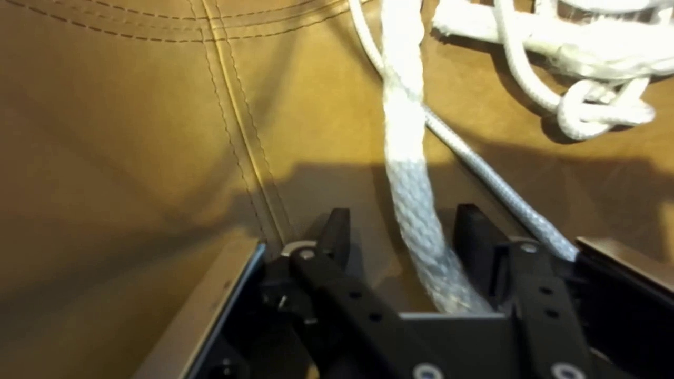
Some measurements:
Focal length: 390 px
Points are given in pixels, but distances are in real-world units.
- line length the point at [379, 40] to the point at [312, 120]: 4.8 cm
- lens-to-point at [257, 199] distance: 17.9 cm
- range the point at [621, 217] to the point at [257, 199]: 15.6 cm
- the point at [621, 217] distance from lens: 16.1 cm
